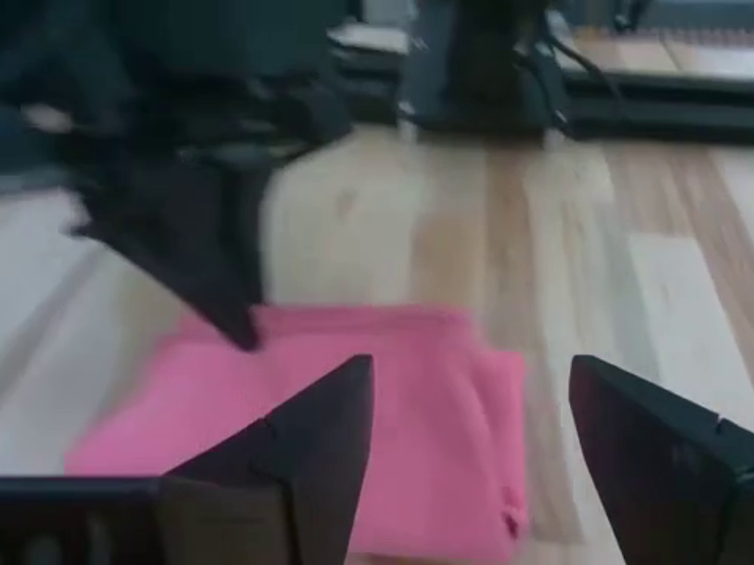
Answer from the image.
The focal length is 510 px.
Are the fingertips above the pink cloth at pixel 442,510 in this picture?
Yep.
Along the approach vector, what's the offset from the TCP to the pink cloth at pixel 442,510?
51 mm.
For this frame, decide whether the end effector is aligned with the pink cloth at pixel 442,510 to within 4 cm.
Nope.
